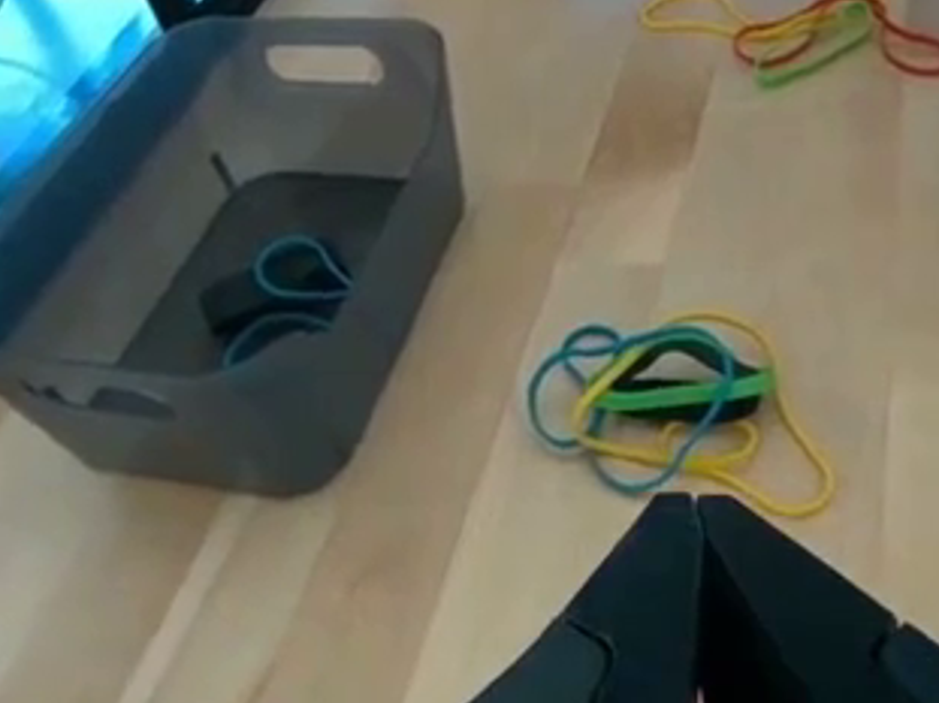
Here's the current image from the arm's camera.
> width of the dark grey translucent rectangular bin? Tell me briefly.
8.6 inches wide.
